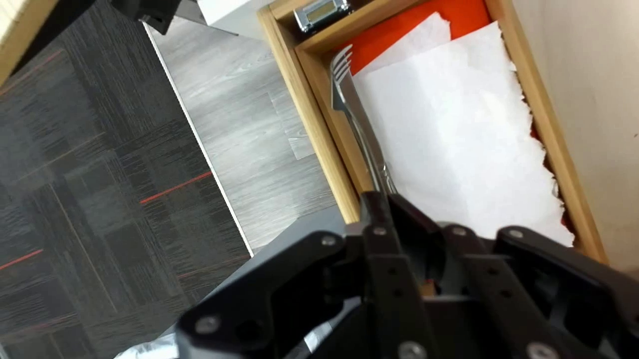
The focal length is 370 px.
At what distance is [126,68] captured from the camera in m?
1.24

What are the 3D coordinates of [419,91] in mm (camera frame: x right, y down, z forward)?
(86, -78, 323)

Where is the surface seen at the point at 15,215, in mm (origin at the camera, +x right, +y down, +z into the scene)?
(-1299, 151, 1555)

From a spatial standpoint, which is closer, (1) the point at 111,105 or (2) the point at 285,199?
(2) the point at 285,199

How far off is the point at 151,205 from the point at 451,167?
49.76 inches

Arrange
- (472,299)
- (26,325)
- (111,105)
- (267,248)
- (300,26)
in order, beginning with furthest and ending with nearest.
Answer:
(26,325) > (111,105) > (267,248) > (300,26) > (472,299)

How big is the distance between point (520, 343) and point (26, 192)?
1904 mm

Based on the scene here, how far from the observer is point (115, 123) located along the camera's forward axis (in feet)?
4.28

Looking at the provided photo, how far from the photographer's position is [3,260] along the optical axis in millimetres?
1646

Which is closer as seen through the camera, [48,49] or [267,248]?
[267,248]

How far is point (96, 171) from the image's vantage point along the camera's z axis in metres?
1.38

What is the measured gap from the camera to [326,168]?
1.020 feet

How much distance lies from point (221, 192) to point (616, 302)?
4.055ft

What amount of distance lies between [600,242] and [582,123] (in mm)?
97

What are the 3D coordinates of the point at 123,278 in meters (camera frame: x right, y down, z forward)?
(-0.800, 0.396, 1.475)

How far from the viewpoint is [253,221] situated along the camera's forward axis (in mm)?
1251

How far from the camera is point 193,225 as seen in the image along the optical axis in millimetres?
1320

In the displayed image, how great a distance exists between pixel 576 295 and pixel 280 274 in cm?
8.1

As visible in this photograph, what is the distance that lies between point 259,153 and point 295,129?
0.15 meters

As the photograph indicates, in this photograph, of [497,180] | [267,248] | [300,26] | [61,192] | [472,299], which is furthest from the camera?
[61,192]

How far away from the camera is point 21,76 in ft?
4.50

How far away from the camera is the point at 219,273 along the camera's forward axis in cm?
134.0

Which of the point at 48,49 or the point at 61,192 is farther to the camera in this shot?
the point at 61,192
